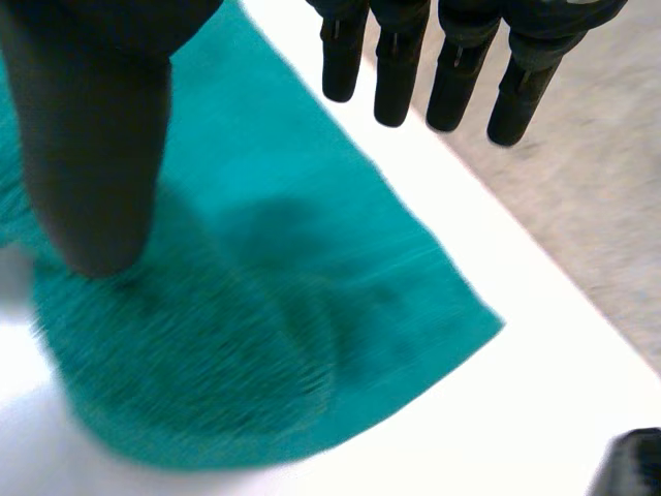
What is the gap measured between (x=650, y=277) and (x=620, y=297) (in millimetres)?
39

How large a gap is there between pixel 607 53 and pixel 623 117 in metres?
0.075

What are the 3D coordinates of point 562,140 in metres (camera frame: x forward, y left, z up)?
(0.501, -0.292, 0.130)

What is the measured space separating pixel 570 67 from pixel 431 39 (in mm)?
189

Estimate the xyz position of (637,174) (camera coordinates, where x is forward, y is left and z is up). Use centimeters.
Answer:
(46.2, -35.7, 8.1)

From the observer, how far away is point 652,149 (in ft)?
1.476

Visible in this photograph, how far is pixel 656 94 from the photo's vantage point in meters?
0.440

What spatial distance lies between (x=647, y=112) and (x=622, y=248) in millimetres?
156

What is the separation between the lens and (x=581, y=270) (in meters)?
0.513

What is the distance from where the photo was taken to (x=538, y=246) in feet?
1.754

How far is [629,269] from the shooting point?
1.584 feet

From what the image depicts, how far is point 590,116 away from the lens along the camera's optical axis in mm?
480

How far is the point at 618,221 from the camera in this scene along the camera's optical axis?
48.1 cm

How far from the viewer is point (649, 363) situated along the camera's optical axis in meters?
0.484

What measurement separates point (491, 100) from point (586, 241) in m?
0.219

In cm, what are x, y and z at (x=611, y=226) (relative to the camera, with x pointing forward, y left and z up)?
(48.6, -34.3, 2.1)

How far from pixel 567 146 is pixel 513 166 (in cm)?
6.6

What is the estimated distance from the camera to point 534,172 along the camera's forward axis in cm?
52.7
